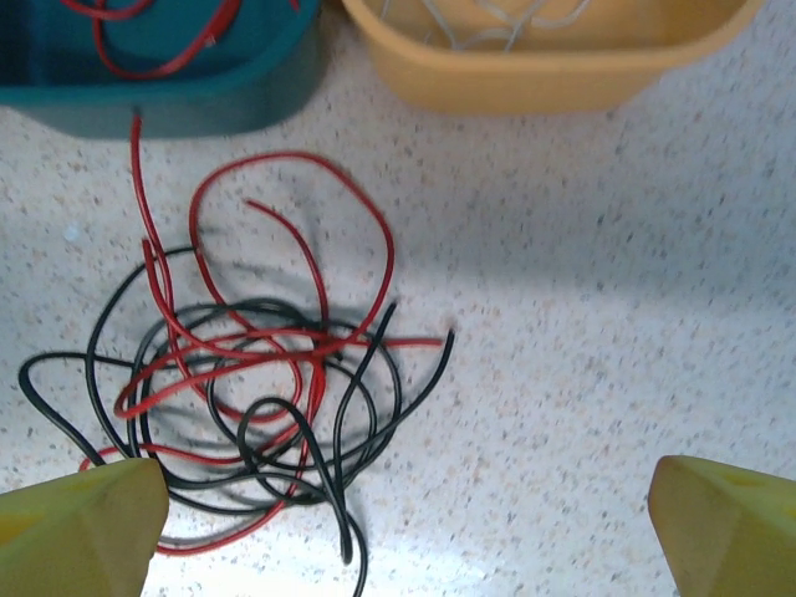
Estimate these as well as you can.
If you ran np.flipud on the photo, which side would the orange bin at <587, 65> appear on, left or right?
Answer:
right
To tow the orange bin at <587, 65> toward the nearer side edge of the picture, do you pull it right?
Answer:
yes
